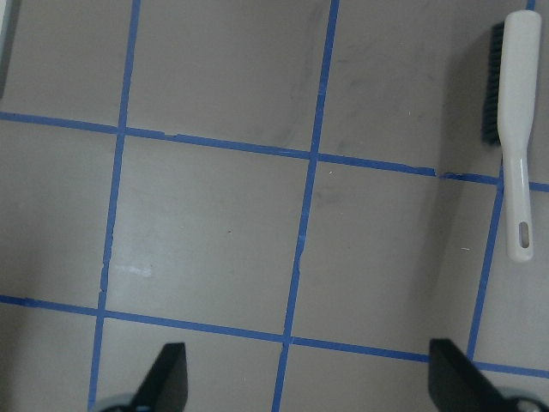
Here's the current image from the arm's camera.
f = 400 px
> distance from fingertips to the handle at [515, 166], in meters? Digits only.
0.392
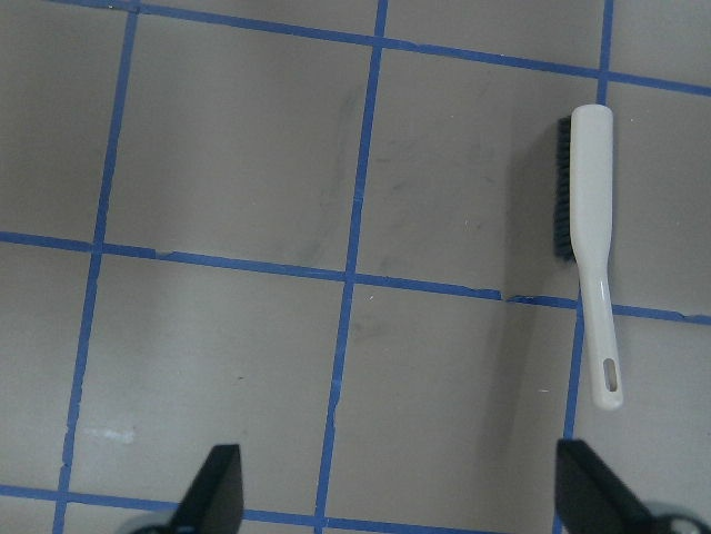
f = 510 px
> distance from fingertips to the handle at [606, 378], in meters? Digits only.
0.359
